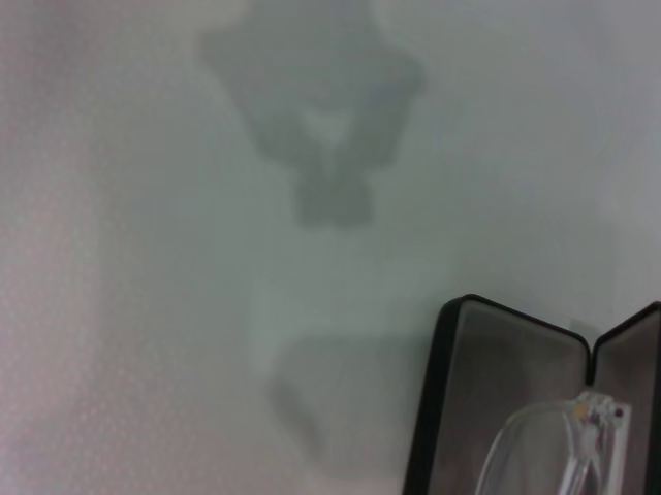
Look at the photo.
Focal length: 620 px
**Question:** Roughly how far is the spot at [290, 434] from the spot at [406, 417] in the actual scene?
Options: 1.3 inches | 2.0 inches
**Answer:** 2.0 inches

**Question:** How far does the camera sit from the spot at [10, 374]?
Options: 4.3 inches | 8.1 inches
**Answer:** 8.1 inches

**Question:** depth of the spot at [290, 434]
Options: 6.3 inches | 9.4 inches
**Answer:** 9.4 inches

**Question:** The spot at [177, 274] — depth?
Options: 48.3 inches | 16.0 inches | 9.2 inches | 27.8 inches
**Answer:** 9.2 inches

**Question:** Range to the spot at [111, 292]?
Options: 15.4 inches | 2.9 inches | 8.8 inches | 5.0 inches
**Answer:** 8.8 inches

